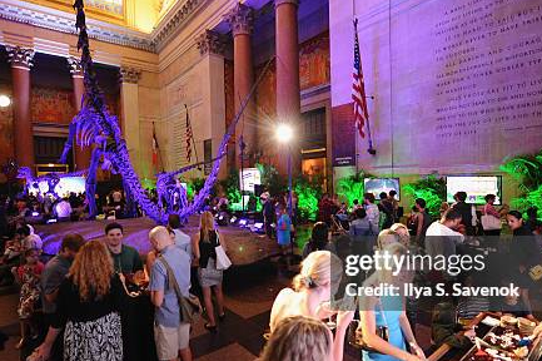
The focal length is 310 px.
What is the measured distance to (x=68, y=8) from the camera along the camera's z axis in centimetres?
2087

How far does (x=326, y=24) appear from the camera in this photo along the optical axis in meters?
15.8

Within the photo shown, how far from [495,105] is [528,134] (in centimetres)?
103

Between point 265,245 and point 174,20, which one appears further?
point 174,20

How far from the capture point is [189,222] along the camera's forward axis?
9858 millimetres

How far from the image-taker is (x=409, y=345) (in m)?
2.36

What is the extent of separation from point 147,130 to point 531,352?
24.6 metres

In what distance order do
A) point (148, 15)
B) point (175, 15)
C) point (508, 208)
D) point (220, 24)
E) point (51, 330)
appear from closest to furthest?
point (51, 330) → point (508, 208) → point (220, 24) → point (175, 15) → point (148, 15)

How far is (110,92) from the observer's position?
82.0 feet

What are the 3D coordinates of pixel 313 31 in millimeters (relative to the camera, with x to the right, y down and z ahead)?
(2159, -7614, 16464)

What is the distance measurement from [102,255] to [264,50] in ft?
62.1

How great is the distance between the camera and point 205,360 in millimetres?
3513

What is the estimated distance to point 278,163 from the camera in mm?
14128

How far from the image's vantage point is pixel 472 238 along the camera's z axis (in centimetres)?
536

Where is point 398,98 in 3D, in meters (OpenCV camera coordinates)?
(3.86, -2.48, 9.75)

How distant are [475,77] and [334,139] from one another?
4355mm

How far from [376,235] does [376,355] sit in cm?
455

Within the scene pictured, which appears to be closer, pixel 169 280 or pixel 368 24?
pixel 169 280

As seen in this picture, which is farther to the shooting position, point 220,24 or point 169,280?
point 220,24

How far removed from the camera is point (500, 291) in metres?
4.49

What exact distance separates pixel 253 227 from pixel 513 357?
27.6 ft

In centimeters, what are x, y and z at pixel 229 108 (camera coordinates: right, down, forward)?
(-249, -424, 1869)

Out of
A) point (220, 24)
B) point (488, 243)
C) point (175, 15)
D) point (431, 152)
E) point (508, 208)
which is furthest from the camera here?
point (175, 15)
